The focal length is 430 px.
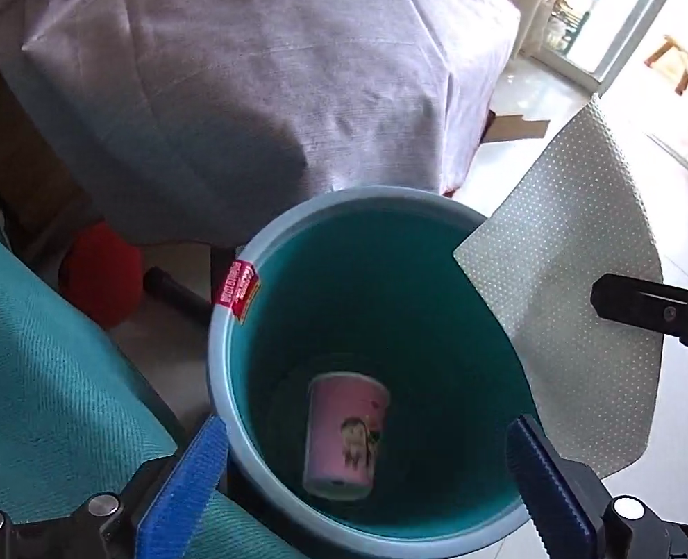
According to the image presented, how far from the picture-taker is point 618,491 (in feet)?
2.034

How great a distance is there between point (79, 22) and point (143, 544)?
16.58 inches

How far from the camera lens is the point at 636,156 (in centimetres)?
116.1

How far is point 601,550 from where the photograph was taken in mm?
55

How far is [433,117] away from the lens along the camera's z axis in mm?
331

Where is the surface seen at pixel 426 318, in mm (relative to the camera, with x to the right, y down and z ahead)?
(74, 35, 379)

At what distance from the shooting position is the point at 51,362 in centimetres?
15.1

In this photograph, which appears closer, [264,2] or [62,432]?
[62,432]

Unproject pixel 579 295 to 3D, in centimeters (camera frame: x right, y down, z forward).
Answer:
(10.2, 0.6, 16.5)

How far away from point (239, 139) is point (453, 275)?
0.621 ft

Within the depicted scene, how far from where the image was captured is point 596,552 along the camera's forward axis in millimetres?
55

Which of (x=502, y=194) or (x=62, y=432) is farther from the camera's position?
(x=502, y=194)

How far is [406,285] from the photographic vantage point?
1.167 ft

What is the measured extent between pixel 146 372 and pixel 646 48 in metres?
2.584

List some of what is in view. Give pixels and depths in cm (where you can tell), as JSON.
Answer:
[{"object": "pink paper cup", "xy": [346, 433]}, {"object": "teal trash bin", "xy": [237, 416], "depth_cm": 20.1}, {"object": "purple cloth-covered bulk", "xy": [237, 34], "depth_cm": 28.3}]

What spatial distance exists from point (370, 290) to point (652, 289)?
0.837 feet

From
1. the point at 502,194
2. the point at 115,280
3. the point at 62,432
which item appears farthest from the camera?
the point at 502,194

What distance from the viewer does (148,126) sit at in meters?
0.288
